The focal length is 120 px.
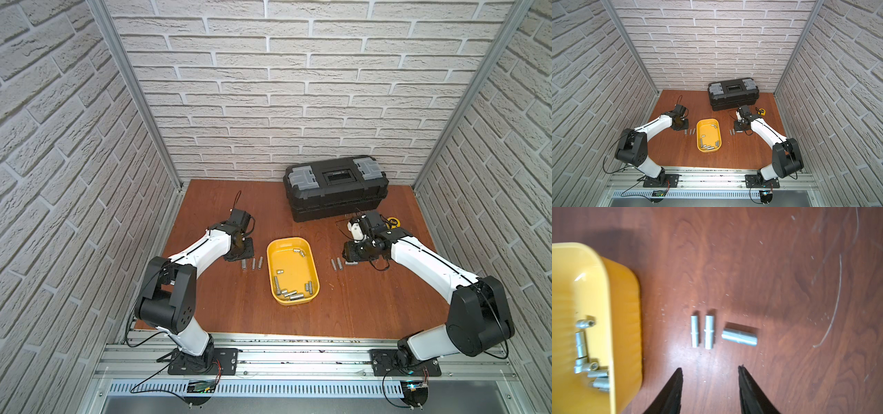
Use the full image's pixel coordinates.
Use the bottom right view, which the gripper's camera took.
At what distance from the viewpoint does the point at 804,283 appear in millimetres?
153

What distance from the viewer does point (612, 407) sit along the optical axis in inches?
5.53

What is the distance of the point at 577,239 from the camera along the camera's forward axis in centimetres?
21.3

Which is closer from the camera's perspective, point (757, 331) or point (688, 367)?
point (757, 331)

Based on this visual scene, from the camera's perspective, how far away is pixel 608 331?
0.450ft

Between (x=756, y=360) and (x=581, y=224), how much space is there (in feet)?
1.223

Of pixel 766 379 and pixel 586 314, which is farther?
pixel 586 314

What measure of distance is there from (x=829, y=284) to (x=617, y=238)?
329 millimetres

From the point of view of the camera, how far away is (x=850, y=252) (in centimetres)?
14.1

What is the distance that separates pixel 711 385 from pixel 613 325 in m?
0.161

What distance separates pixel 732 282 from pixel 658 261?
0.125m

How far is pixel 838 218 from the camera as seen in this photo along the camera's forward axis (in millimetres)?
141

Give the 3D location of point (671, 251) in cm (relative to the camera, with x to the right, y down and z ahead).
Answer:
(-6.6, -8.4, 18.4)

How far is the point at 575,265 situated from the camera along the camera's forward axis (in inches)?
7.49

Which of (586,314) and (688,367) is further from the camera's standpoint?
(586,314)

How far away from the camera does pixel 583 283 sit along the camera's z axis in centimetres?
21.3

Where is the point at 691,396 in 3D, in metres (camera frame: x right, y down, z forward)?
(-0.037, 0.139, 0.197)
